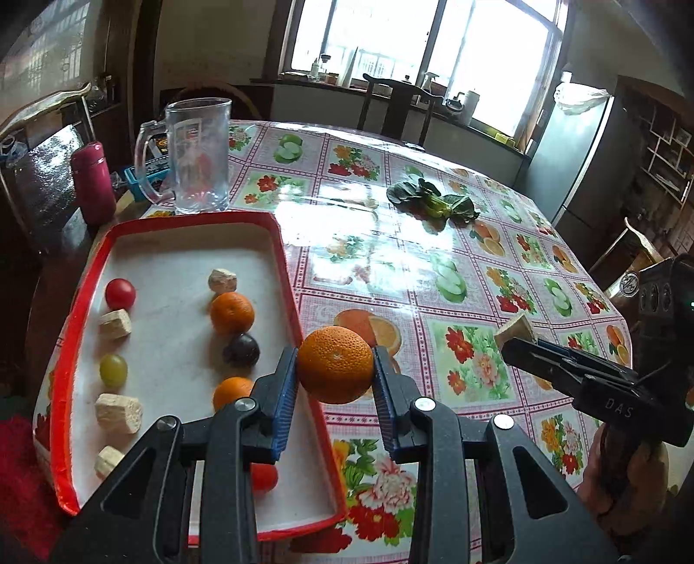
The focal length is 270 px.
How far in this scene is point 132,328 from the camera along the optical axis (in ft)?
0.62

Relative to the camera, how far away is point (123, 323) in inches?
6.83

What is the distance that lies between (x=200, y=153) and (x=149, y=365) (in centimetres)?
23.4

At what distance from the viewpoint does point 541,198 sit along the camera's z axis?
1251 millimetres

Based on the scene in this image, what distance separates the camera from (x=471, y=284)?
1.076 ft

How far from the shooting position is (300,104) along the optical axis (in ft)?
4.32

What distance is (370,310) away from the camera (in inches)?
10.35

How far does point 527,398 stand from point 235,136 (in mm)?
591

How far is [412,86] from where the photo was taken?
3.730 feet

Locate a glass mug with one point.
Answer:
(198, 156)

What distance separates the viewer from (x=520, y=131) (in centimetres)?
132.9

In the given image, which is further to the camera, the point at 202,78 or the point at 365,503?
the point at 202,78

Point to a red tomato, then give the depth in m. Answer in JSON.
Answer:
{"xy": [120, 293], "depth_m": 0.185}

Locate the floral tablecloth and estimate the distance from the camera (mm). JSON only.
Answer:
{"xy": [456, 304], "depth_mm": 296}

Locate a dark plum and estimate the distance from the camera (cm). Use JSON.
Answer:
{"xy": [241, 349], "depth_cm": 18.4}

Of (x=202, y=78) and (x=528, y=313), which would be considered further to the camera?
(x=202, y=78)

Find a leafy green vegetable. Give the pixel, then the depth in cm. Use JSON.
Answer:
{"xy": [434, 202], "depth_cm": 40.7}

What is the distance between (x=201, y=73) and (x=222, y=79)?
15.9 centimetres

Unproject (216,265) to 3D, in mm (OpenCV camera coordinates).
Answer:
(-123, -20, 260)

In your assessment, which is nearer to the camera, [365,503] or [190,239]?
[365,503]

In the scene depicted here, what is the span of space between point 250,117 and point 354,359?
1.70 m

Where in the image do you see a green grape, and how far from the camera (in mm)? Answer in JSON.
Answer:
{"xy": [113, 370], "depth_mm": 143}

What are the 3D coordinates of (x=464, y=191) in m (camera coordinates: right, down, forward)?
(0.281, -0.199, 0.501)
